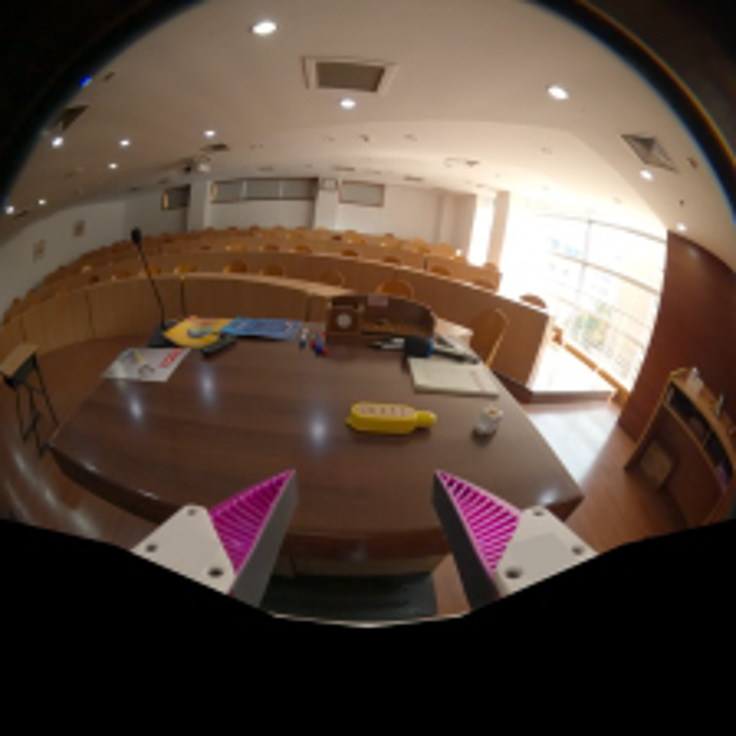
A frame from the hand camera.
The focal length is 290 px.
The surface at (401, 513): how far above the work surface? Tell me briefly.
Measured up from the work surface, the surface at (401, 513) is at 0.0 cm.
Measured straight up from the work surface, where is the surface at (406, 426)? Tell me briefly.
Measured up from the work surface, the surface at (406, 426) is at 1.7 cm.
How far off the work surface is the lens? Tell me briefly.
The lens's height over the work surface is 39.0 cm.
